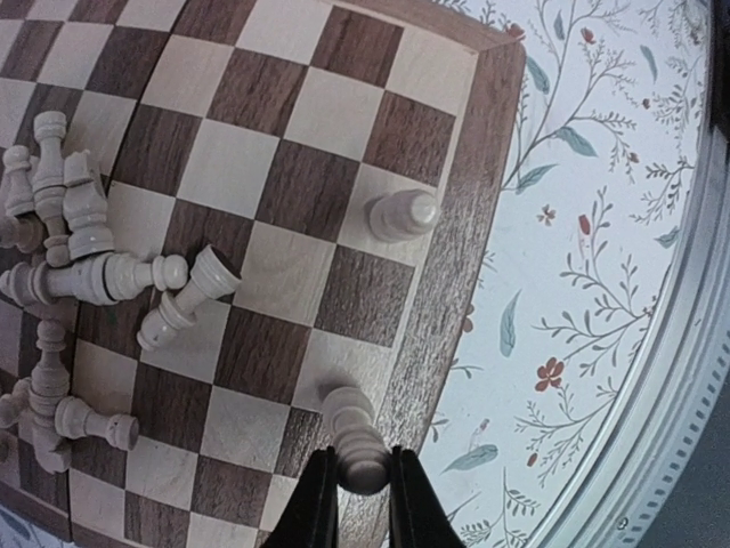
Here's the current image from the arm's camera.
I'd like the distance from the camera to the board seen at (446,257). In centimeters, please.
Approx. 14.2 cm
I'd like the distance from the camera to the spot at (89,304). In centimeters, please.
Approx. 12.1 cm
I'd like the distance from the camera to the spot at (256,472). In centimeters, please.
Approx. 13.3 cm
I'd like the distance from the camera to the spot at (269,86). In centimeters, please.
Approx. 12.9 cm
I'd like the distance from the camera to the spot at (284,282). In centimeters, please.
Approx. 13.3 cm
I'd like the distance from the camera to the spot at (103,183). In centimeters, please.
Approx. 12.0 cm
